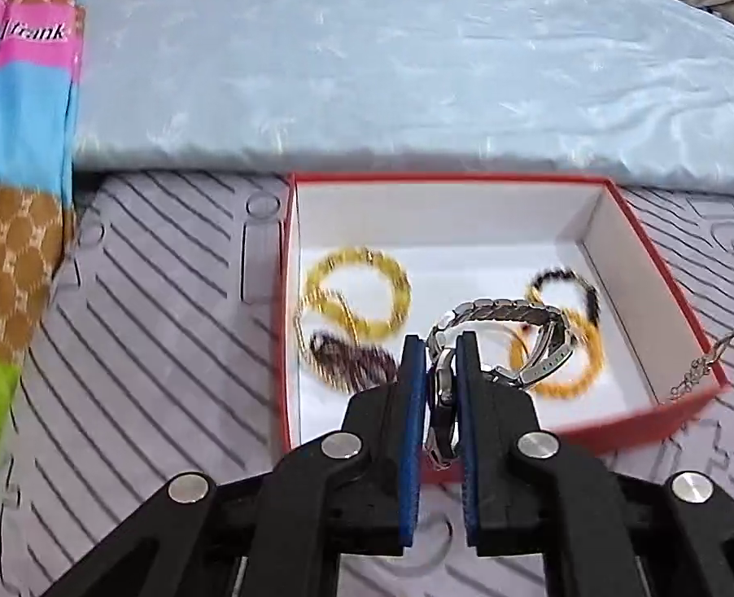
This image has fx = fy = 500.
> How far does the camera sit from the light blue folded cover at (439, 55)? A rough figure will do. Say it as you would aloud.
forty-nine centimetres
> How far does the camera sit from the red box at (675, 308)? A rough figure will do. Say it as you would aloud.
twenty-six centimetres
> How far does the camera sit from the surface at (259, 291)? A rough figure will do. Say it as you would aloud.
thirty-three centimetres
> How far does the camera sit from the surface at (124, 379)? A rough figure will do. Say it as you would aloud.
twenty-eight centimetres
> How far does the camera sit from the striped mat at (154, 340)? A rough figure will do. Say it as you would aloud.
thirty centimetres
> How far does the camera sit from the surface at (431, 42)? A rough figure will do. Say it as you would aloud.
fifty-two centimetres
